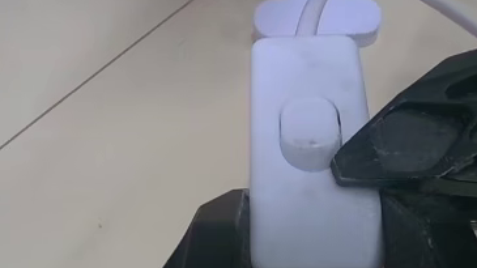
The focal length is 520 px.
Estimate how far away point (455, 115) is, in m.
0.093
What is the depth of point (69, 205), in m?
0.223
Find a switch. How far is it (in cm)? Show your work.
Position in the image: (310, 157)
Edge pixels: (280, 134), (340, 134)
Size in pixels = 340 − 280 = 60 px
Actual size ≈ 1.1 cm
Depth = focal length × actual size ÷ size in pixels = 520 × 1.1 ÷ 60 = 9.5 cm
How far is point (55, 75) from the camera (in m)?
0.285
